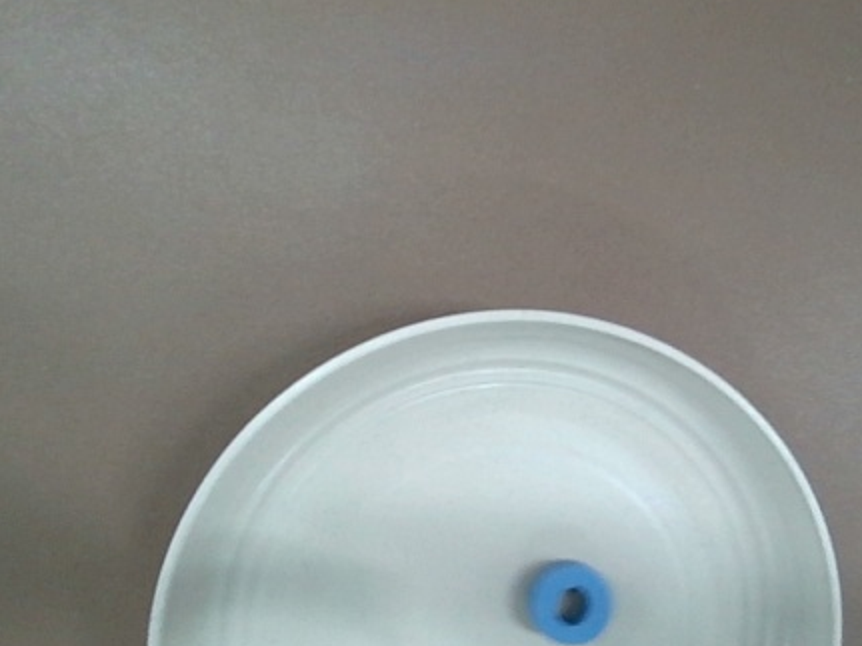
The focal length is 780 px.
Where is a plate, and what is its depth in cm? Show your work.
Position in the image: (371, 531)
Edge pixels: (153, 610), (839, 610)
Span in pixels = 839 − 153 = 686 px
True span ≈ 19.5 cm
Depth = focal length × true span / span in pixels = 780 × 19.5 / 686 = 22.2 cm
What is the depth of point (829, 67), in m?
0.241
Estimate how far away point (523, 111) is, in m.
0.229
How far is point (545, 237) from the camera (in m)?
0.234
